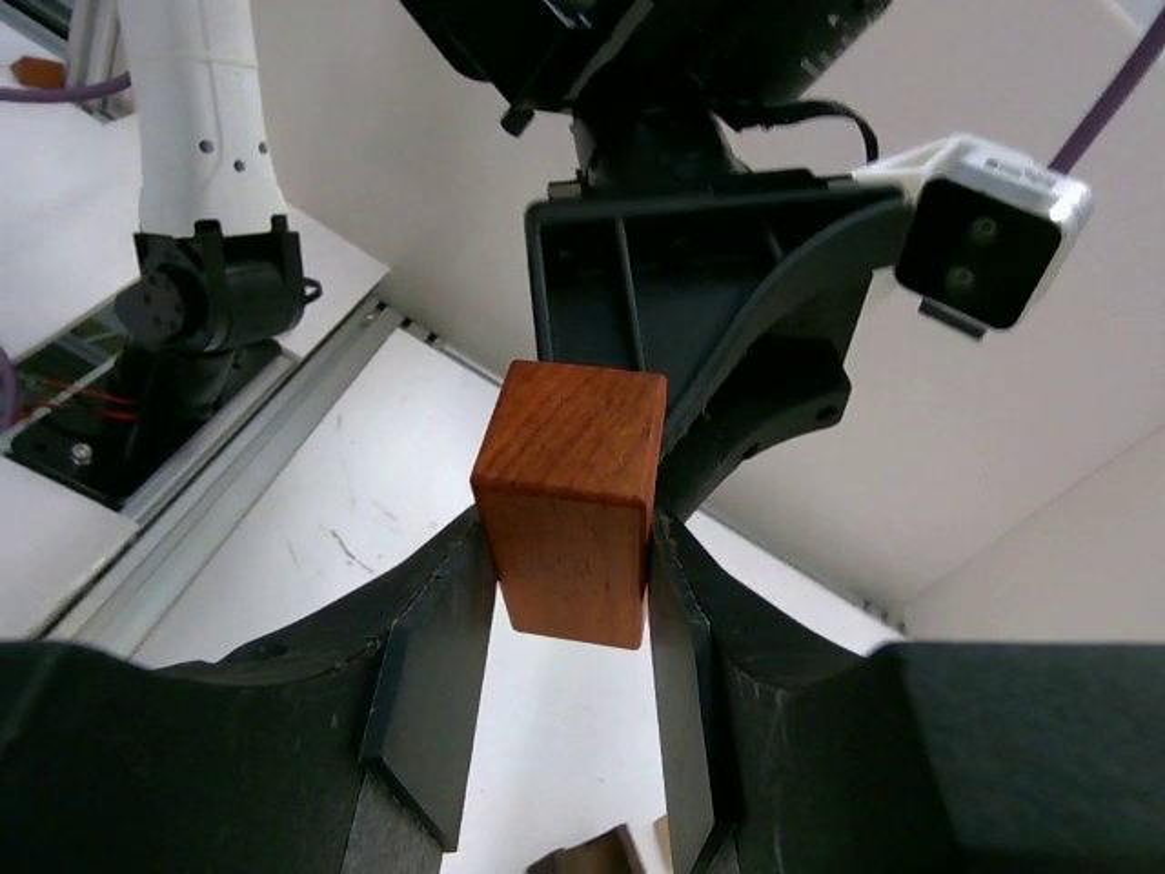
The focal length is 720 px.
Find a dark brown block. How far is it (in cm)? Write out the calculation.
Position in the image: (565, 472)
Opposite edges: (474, 493), (651, 511)
Span in the image = sqrt((651 - 474)**2 + (511 - 493)**2) = 178 px
True span ~ 3.0 cm
Distance from the camera = focal length * true span / span in the image = 720 * 3.0 / 178 = 12.1 cm
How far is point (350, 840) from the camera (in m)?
0.069
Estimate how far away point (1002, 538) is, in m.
0.824
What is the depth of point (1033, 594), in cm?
75.0
